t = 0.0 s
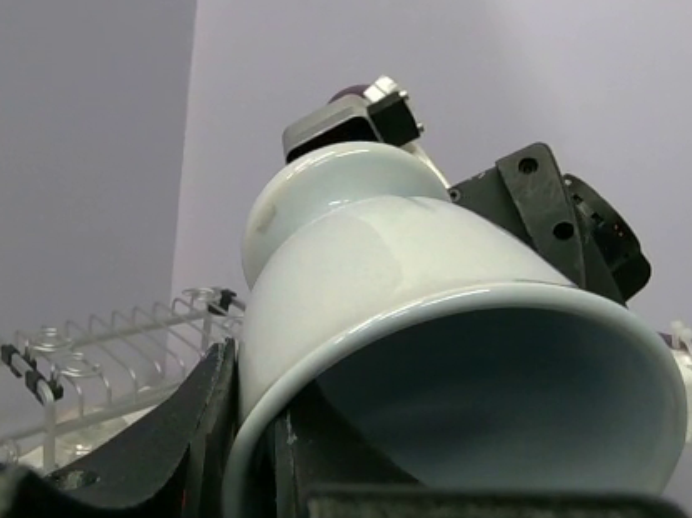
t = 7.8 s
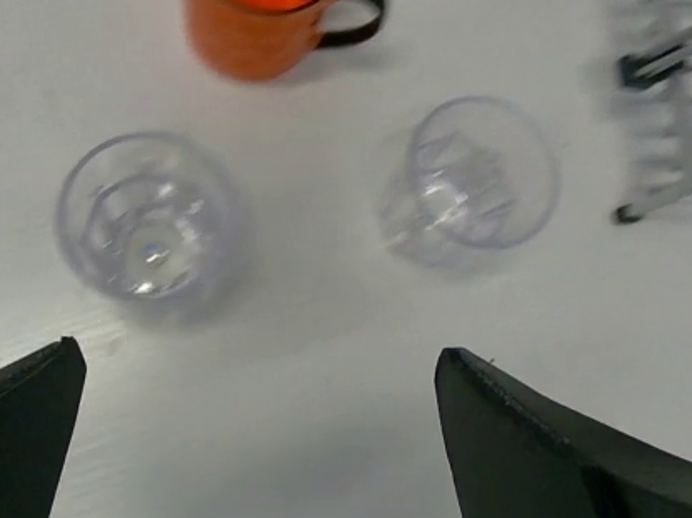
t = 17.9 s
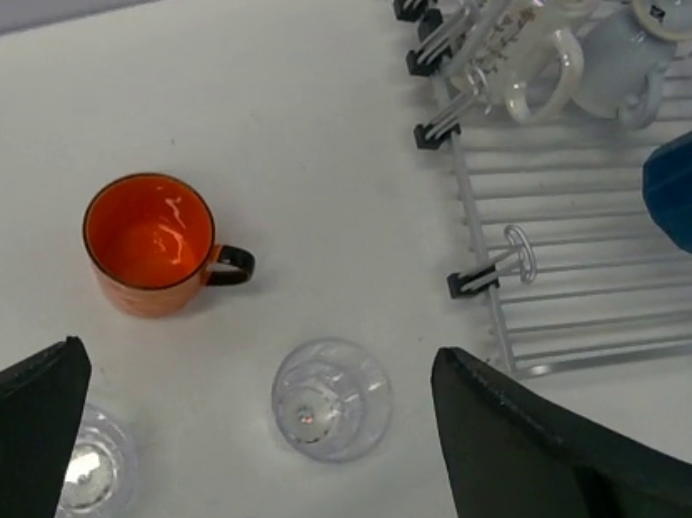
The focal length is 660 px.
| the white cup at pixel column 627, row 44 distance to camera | 58.1 cm. |
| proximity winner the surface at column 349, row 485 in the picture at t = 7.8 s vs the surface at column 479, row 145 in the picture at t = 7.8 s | The surface at column 349, row 485 in the picture at t = 7.8 s. |
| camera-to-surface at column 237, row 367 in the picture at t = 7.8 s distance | 38.2 cm. |
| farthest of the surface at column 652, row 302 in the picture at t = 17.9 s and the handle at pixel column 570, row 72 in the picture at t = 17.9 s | The surface at column 652, row 302 in the picture at t = 17.9 s. |
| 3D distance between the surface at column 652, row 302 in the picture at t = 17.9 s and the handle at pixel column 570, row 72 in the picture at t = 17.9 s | 24.7 cm. |
